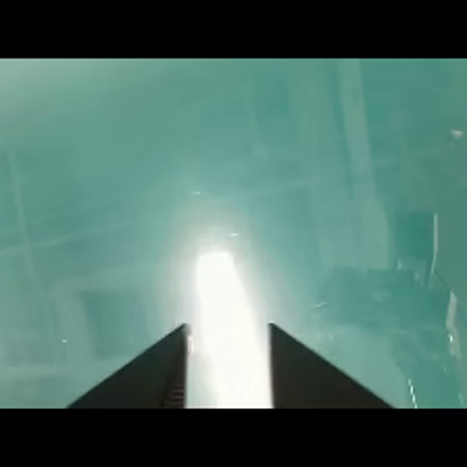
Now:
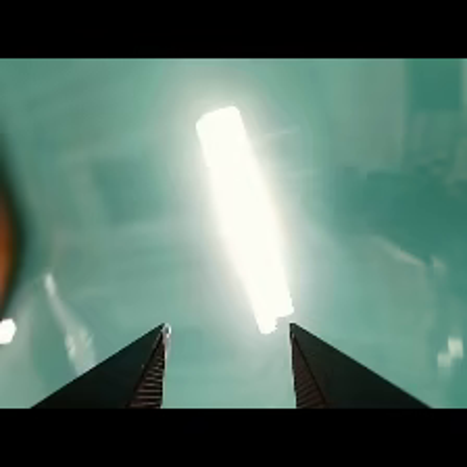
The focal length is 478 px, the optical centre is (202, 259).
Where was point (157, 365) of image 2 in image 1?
on the gripper
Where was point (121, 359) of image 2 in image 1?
on the gripper
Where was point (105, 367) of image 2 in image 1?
on the gripper
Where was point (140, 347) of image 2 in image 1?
on the gripper
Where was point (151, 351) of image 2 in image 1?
on the gripper
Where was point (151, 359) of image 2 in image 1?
on the gripper
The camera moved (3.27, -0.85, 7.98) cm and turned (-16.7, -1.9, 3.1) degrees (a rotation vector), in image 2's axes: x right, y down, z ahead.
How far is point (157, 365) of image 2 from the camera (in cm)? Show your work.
In image 1: it moves with the camera, so can't triangulate
Estimated depth ~ 15.0 cm
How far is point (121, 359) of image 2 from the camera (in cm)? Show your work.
In image 1: it moves with the camera, so can't triangulate
Estimated depth ~ 13.4 cm
